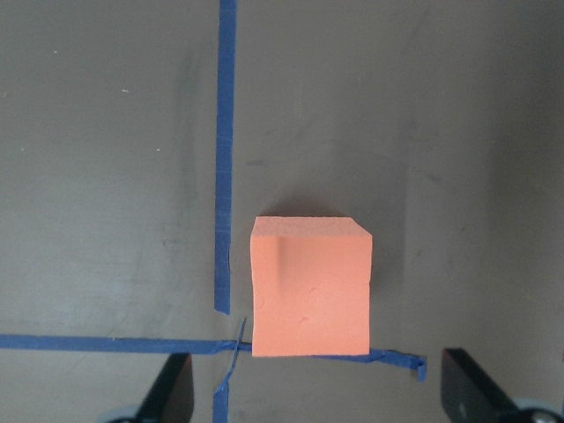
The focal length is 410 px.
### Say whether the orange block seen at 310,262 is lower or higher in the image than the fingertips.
higher

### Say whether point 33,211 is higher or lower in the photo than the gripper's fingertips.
higher

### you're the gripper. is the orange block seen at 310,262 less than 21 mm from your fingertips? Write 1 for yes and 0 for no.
0

